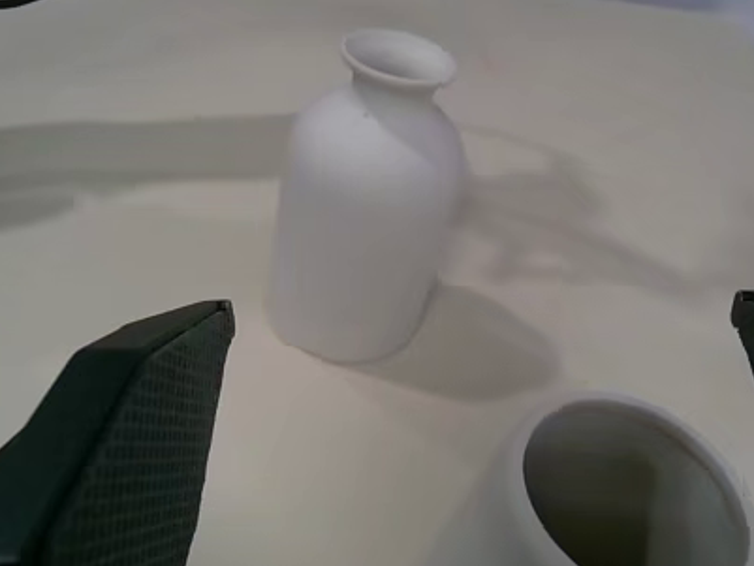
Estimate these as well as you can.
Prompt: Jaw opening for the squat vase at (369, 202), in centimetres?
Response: Approx. 7.0 cm

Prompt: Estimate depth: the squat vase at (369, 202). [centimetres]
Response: Approx. 28.5 cm

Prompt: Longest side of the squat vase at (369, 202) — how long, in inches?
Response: Approx. 5.7 in

